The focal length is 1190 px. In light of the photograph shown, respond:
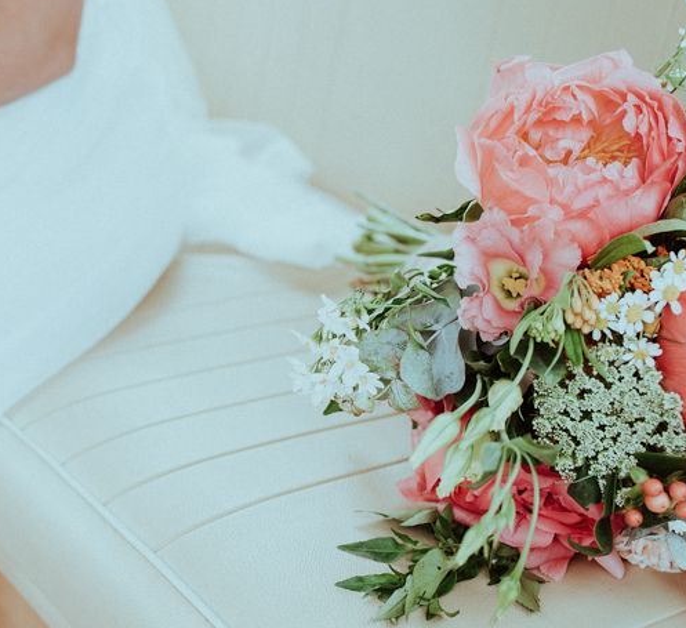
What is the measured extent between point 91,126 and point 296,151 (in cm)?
40

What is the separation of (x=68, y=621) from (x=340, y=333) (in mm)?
401

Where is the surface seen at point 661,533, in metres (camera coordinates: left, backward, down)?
(-0.21, -0.79, 0.15)

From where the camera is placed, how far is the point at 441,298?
81 cm

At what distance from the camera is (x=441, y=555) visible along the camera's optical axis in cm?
83

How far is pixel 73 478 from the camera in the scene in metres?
1.05

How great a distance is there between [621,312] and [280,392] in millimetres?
487

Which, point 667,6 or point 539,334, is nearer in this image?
point 539,334

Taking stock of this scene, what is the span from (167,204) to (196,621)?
0.63 m

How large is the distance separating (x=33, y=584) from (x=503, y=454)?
550 millimetres

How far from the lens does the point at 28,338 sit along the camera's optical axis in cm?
119

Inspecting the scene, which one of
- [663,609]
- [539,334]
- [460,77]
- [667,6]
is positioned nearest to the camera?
[539,334]

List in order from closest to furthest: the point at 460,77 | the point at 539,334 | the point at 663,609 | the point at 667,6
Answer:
1. the point at 539,334
2. the point at 663,609
3. the point at 667,6
4. the point at 460,77

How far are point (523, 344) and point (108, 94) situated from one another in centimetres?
74

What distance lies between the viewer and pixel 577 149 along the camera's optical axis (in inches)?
30.0

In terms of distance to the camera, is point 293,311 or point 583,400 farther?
point 293,311

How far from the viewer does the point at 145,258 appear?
1.33 m

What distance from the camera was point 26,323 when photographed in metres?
1.21

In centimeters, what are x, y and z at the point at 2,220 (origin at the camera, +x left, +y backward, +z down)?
(35, -122, -10)

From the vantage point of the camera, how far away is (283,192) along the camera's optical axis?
5.15 ft

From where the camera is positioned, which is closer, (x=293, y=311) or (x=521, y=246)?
(x=521, y=246)

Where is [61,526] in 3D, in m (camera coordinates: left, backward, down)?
(0.24, -1.02, 0.18)

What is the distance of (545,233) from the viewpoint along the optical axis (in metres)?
0.73
